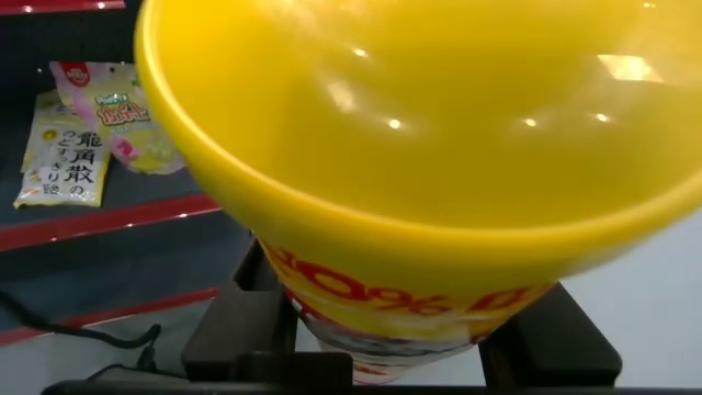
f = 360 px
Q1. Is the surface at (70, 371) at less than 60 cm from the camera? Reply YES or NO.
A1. NO

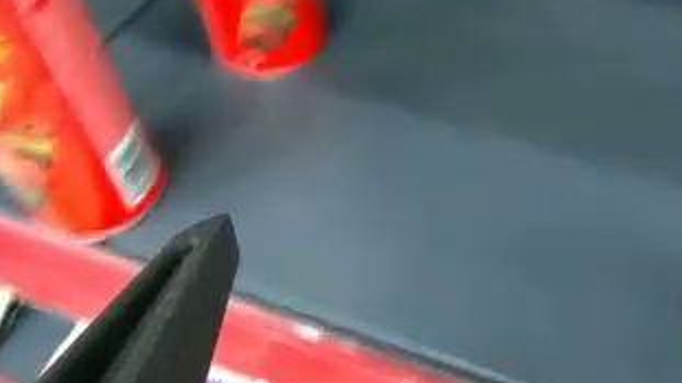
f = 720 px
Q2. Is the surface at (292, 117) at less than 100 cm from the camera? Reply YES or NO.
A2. YES

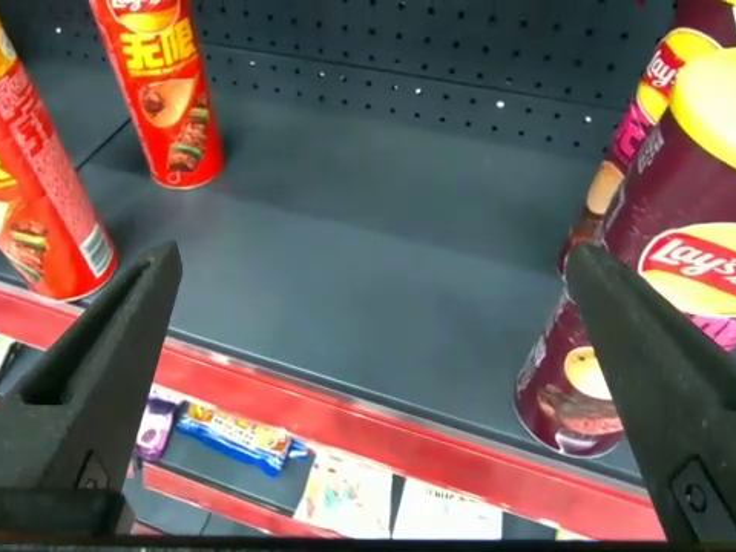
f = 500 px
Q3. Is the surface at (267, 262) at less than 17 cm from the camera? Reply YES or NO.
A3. NO

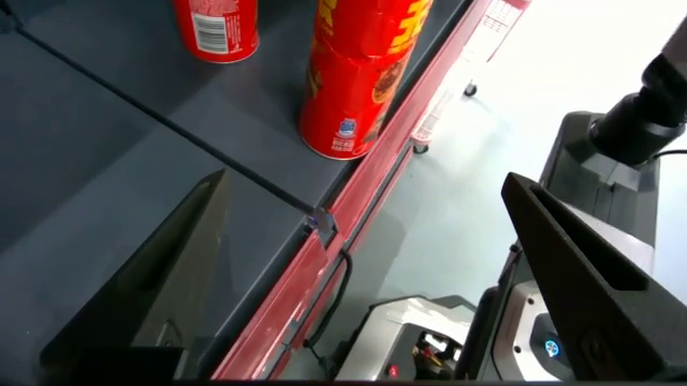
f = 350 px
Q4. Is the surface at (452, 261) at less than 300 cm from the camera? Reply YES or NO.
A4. YES

